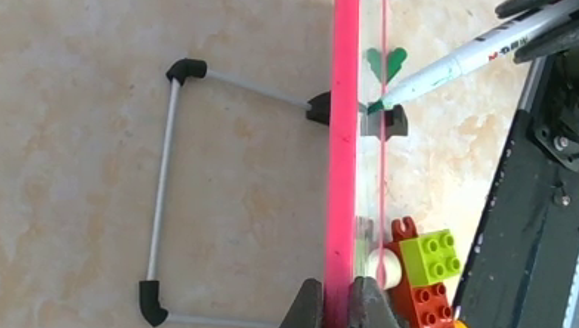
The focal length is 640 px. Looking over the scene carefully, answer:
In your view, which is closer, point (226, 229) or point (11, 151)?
point (11, 151)

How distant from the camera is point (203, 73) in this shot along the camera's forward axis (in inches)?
15.60

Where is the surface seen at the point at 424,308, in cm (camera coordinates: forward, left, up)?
(42.1, -9.2, -9.8)

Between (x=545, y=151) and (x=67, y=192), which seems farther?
(x=545, y=151)

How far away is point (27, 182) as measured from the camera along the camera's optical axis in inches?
13.19

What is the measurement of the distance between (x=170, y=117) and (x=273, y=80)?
0.080 meters

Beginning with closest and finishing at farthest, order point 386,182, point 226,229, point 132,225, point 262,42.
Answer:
1. point 132,225
2. point 226,229
3. point 262,42
4. point 386,182

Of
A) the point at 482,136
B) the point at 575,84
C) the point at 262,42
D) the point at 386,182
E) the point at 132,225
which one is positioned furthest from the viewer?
the point at 575,84

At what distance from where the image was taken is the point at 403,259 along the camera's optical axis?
42.0 cm

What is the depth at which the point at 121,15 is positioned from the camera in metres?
0.384

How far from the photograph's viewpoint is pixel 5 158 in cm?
33.2

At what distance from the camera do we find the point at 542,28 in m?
0.217

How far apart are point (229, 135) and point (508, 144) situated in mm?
272

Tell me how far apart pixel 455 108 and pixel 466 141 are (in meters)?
0.028

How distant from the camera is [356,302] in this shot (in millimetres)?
120

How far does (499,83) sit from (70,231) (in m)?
0.389

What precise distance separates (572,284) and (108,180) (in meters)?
0.413

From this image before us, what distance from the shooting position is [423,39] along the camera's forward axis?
0.520m

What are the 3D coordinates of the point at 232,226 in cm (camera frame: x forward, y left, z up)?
(38.9, 3.4, -3.8)

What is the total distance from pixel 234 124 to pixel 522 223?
10.86 inches

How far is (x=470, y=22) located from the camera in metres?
0.557

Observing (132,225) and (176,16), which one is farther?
(176,16)

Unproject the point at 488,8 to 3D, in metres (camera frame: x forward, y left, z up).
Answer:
(0.576, -0.181, 0.141)
